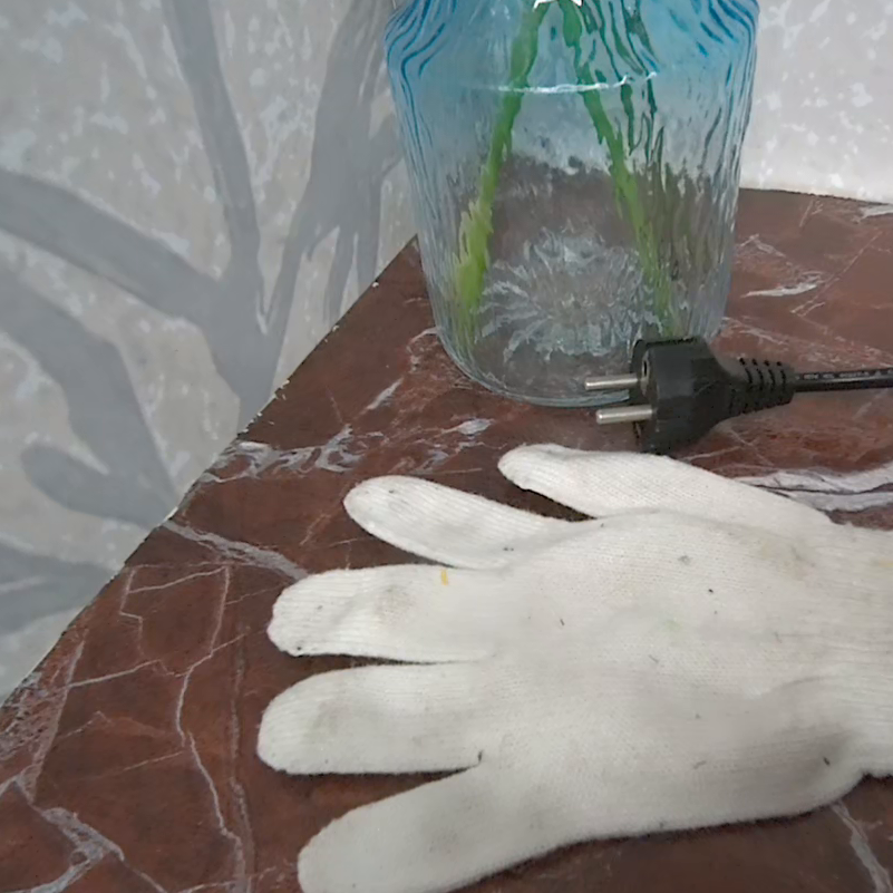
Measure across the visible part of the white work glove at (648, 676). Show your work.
Actual size ≈ 11.3 cm
Opposite edges: (606, 453), (677, 829)
Size in the image = √((677 - 606)² + (829 - 453)²) = 383 px
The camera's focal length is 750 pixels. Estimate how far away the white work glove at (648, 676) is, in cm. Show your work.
Depth = focal length · actual size / size in the image = 750 · 11.3 / 383 = 22.1 cm
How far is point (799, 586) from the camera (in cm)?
21.7
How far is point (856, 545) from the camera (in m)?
0.225
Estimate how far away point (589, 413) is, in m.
0.284
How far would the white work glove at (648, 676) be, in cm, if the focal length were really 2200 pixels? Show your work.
Depth = focal length · actual size / size in the image = 2200 · 11.3 / 383 = 64.9 cm
